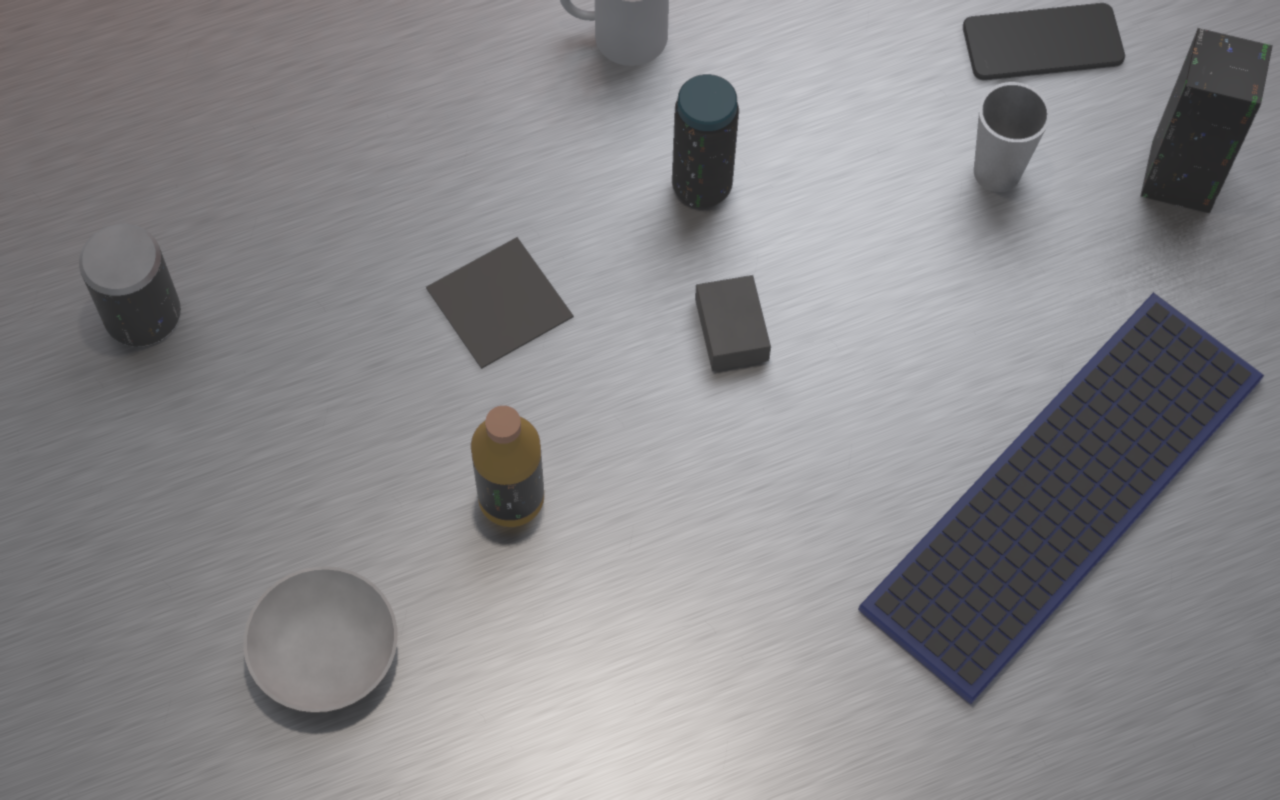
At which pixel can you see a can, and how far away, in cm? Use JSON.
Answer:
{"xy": [130, 284], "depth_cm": 199.2}

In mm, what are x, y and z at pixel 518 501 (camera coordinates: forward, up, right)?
(1962, -90, -108)

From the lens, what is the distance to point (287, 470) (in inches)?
80.06

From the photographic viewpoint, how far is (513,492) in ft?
6.369

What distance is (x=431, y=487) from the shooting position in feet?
6.651

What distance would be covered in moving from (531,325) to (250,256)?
28.3cm

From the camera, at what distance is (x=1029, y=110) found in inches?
83.34

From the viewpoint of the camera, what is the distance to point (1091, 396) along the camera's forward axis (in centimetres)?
205.5

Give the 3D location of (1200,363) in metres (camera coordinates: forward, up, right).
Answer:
(2.070, 0.034, 0.524)

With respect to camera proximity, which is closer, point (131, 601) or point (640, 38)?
point (131, 601)

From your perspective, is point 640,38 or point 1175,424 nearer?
point 1175,424

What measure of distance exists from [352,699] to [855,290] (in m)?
0.619

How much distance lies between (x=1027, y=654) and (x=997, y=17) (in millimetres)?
679

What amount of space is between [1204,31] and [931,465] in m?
0.468

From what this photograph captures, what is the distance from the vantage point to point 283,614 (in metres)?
1.960

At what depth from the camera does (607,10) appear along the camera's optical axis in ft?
7.089

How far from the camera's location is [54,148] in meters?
2.182
